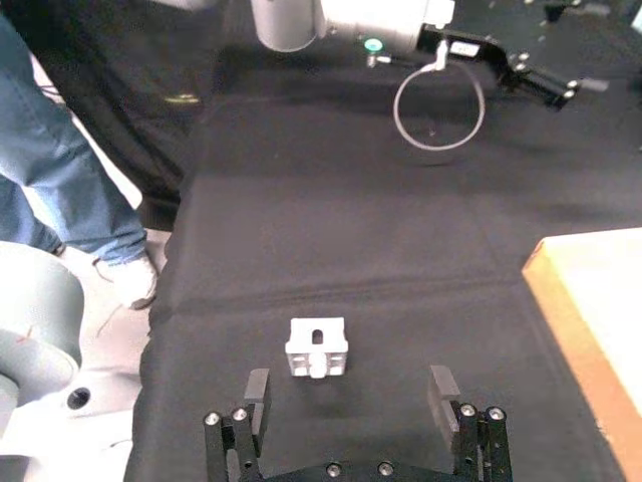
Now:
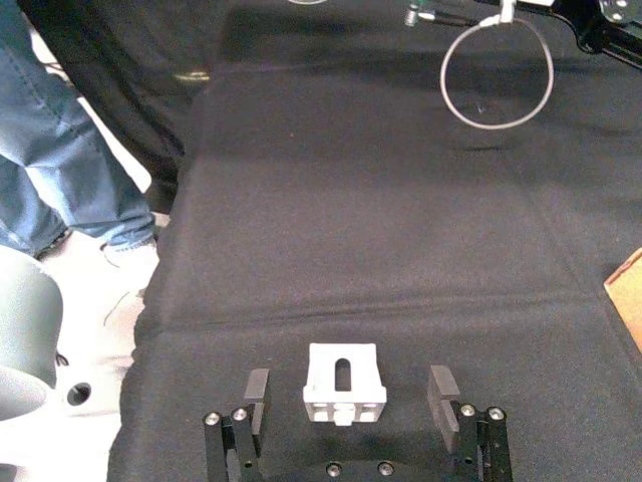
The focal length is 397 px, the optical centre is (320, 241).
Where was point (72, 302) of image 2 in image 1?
hidden
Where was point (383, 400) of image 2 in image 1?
[346, 350]
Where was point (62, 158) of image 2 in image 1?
[61, 178]
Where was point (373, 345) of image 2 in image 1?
[342, 318]
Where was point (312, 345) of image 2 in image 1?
[293, 320]
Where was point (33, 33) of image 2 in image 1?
[33, 60]
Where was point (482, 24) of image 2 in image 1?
[422, 70]
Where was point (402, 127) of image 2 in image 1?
[367, 148]
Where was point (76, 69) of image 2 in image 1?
[71, 93]
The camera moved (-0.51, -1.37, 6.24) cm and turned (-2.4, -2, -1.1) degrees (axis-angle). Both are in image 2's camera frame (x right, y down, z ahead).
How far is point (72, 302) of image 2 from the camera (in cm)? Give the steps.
In image 1: hidden, so can't triangulate
Estimated depth ≈ 101.4 cm
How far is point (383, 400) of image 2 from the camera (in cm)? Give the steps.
In image 1: (346, 350)
Lens distortion: small
Corrected for the turn = (346, 350) rotated by (2.4, 2, 1.1) degrees = (358, 333)
Parallax in y = 333 - 400 = -67 px
Pixels from centre = 333 - 241 = 92 px
Depth = (focal length × move down - pixels from centre × move ahead) / parallax = (397 × (-1.37) - 92 × 6.24) / (-67) = (-543.89 - 574.08) / (-67) = -1117.97 / (-67) = 16.7 cm
